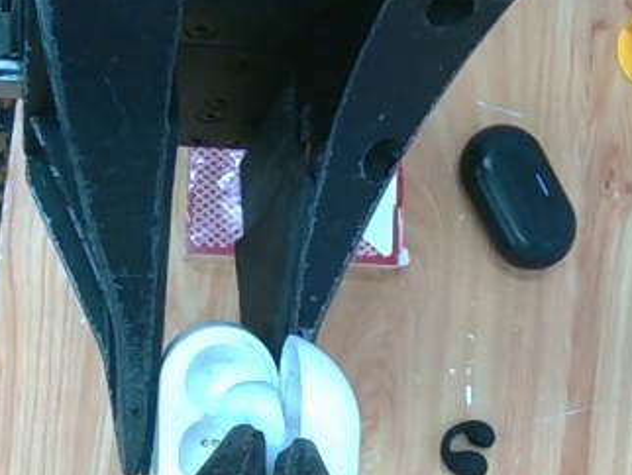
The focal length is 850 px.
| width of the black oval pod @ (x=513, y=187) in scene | 0.04 metres. |
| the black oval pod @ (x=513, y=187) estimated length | 0.06 metres. |
